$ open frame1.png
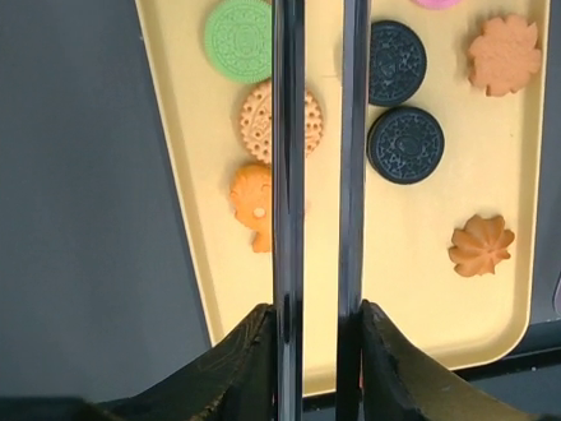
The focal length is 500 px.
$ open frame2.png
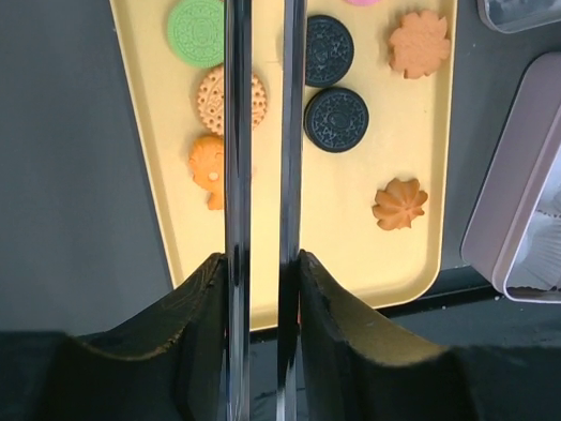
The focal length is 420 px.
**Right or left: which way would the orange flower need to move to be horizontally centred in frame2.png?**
left

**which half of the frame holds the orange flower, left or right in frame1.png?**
right

